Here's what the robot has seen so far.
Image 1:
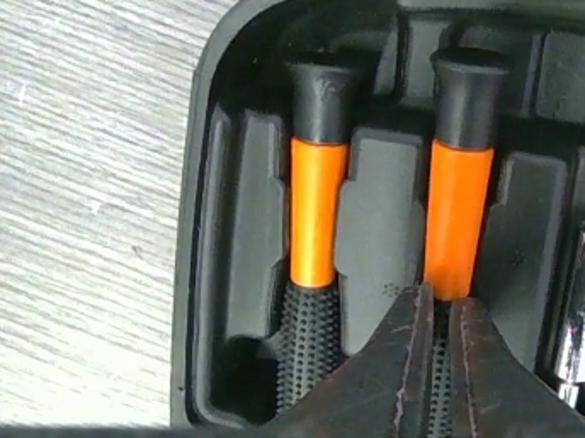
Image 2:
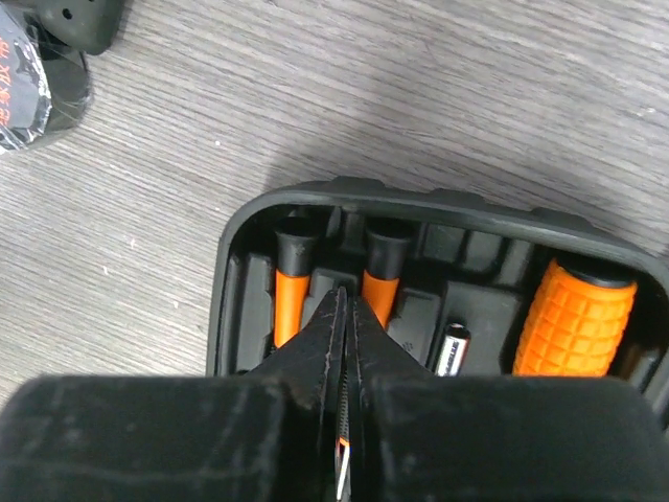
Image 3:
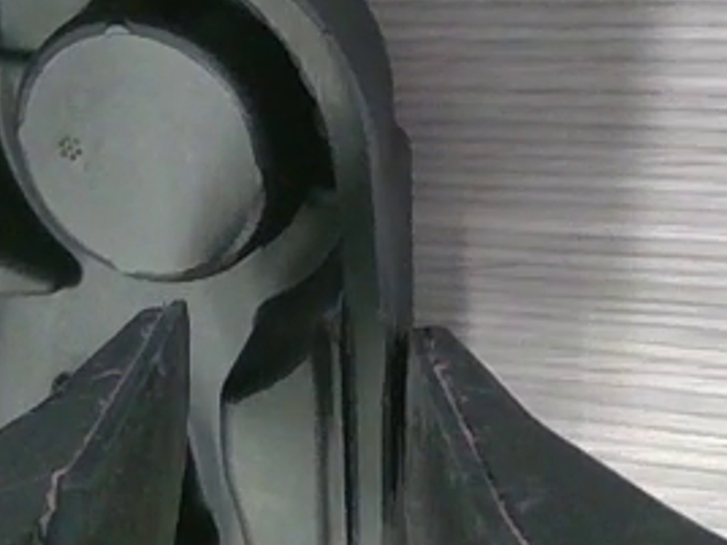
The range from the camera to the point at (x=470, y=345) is 17.2 cm.
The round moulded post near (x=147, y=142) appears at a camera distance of 13.9 cm.
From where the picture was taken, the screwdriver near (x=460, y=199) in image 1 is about 13.1 cm away.
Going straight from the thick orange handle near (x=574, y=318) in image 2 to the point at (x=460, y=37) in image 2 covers 8.9 cm.
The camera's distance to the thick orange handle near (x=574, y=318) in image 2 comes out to 12.6 cm.
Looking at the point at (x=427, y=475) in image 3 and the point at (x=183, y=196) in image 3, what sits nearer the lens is the point at (x=427, y=475) in image 3.
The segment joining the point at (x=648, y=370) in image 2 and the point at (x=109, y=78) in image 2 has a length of 20.3 cm.
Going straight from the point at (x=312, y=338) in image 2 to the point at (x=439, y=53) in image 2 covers 9.5 cm.
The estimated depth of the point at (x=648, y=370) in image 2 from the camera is 12.9 cm.
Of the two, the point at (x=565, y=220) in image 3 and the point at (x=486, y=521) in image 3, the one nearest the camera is the point at (x=486, y=521) in image 3.
